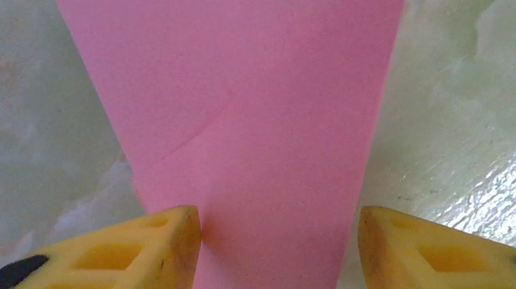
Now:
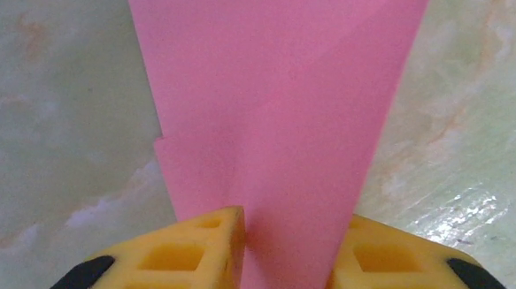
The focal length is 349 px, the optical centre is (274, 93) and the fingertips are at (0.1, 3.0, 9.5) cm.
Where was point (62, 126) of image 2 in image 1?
[40, 145]
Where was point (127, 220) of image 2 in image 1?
[102, 219]
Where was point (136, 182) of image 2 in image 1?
[105, 184]
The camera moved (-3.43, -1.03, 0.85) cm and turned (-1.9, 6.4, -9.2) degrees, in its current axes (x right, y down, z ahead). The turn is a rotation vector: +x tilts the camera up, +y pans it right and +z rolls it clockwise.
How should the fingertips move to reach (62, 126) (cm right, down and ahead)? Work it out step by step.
Same point in image 1: (40, 145)
Lens distortion: small
Corrected for the turn = (40, 145) rotated by (1.9, -6.4, 9.2) degrees = (-26, 93)
Parallax in x = -26 - 62 = -88 px
Pixels from centre = -26 - 274 = -300 px
Depth = (focal length * move right - pixels from centre * move ahead) / parallax = (349 * (-3.43) - (-300) * 0.85) / (-88) = (-1197.07 - (-255)) / (-88) = -942.07 / (-88) = 10.7 cm
Right of the camera = (x - centre x) * depth / focal length = (62 - 274) * 10.7 / 349 = -6.5 cm
Down from the camera = (y - centre y) * depth / focal length = (126 - 93) * 10.7 / 349 = 1.0 cm
Offset = (right, down, depth) - fingertips = (-6.5, 1.0, 10.7) - (0.1, 3.0, 9.5) = (-6.6, -2.0, 1.2) cm
Between the fingers? no
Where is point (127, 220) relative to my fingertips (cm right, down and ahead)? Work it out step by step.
Same point in image 1: (102, 219)
Lens distortion: small
Corrected for the turn = (102, 219) rotated by (1.9, -6.4, 9.2) degrees = (34, 180)
Parallax in x = 34 - 127 = -93 px
Pixels from centre = 34 - 274 = -240 px
Depth = (focal length * move right - pixels from centre * move ahead) / parallax = (349 * (-3.43) - (-240) * 0.85) / (-93) = (-1197.07 - (-204)) / (-93) = -993.07 / (-93) = 10.7 cm
Right of the camera = (x - centre x) * depth / focal length = (127 - 274) * 10.7 / 349 = -4.5 cm
Down from the camera = (y - centre y) * depth / focal length = (220 - 93) * 10.7 / 349 = 3.9 cm
Offset = (right, down, depth) - fingertips = (-4.5, 3.9, 10.7) - (0.1, 3.0, 9.5) = (-4.6, 0.9, 1.2) cm
Between the fingers? maybe
